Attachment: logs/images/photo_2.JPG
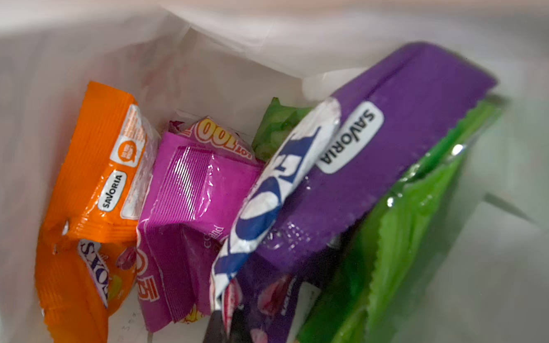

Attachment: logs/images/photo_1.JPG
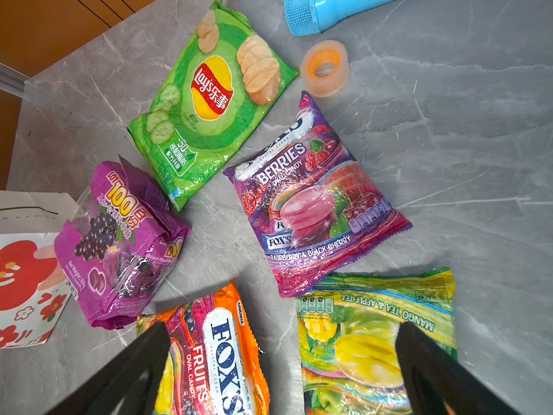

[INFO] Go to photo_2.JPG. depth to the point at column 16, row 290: 10.2 cm
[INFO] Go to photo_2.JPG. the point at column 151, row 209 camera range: 15.2 cm
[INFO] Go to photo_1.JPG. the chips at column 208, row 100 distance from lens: 31.4 cm
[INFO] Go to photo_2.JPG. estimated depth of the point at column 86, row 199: 12.4 cm
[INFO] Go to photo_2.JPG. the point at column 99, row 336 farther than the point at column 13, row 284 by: 3.1 cm
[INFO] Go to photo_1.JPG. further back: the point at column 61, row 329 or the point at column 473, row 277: The point at column 61, row 329
